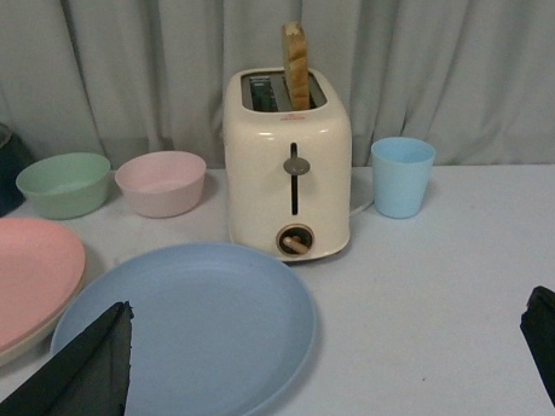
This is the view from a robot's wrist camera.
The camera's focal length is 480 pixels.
By how much should the gripper move forward to bring its tips level with the blue plate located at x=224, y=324 (centimeters)?
Around 24.9 cm forward.
Relative to the gripper's current aim, how far over and up or down is the blue plate (centimeters)?
Go 5.0 cm to the left and 25.4 cm down.
